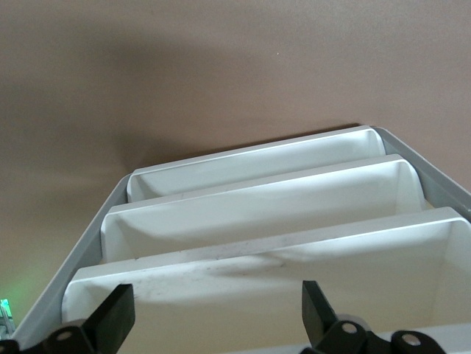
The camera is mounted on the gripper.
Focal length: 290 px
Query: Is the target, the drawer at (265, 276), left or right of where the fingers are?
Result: Right
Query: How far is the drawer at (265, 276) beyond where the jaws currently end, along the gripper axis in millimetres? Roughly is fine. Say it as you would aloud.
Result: Seventeen millimetres
